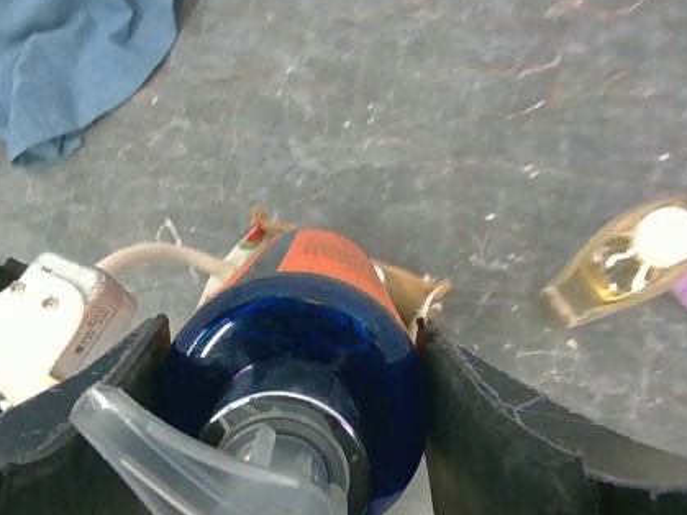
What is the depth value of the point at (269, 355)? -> 0.121 meters
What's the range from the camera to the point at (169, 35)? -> 0.621 meters
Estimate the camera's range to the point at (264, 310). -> 0.120 meters
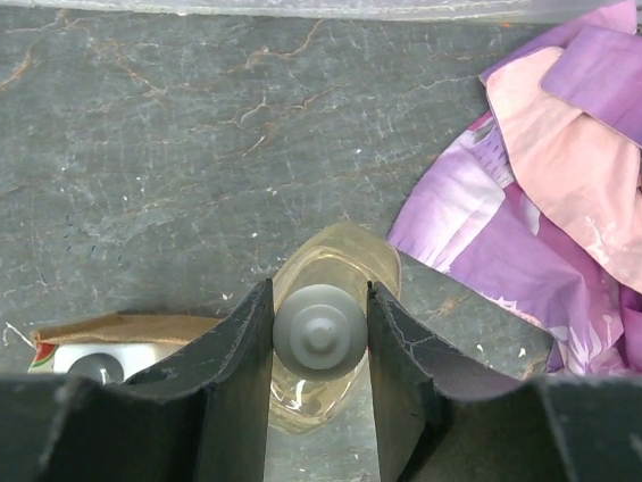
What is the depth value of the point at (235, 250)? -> 0.495 meters
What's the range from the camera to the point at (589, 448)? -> 0.031 meters
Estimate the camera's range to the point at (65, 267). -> 0.493 meters
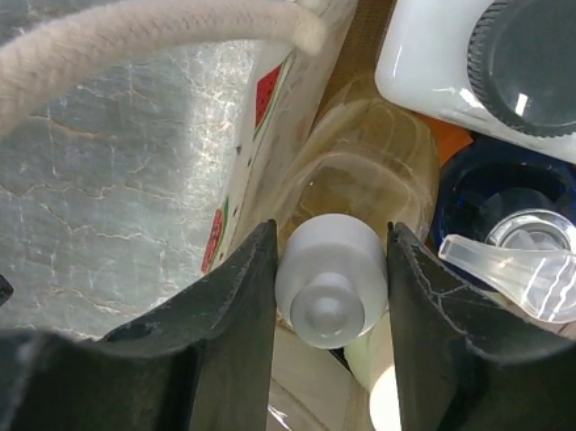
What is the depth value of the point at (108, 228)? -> 0.350 meters
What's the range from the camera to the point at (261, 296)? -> 0.111 meters
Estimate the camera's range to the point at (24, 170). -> 0.345 meters
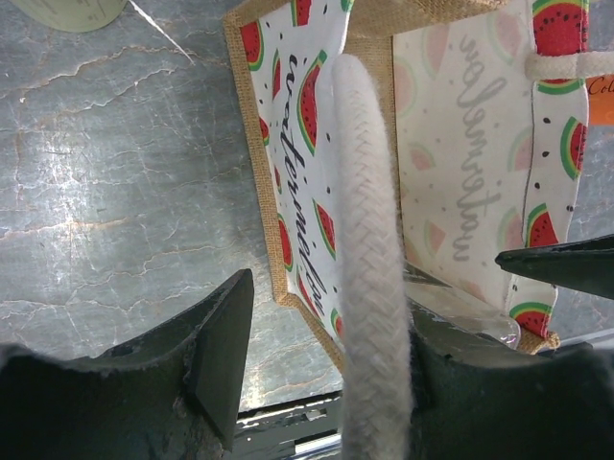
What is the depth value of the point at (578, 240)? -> 0.469 meters
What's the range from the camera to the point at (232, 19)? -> 0.232 meters
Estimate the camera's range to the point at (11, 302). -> 0.244 meters
